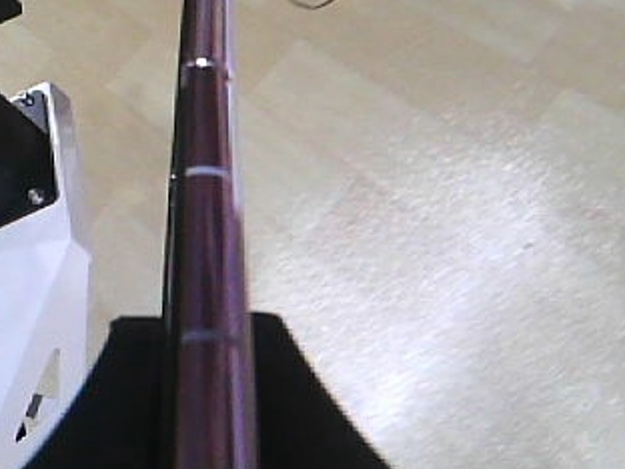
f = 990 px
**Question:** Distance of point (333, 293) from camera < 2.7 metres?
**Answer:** yes

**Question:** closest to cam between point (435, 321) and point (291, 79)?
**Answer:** point (435, 321)

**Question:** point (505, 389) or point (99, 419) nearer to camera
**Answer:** point (99, 419)

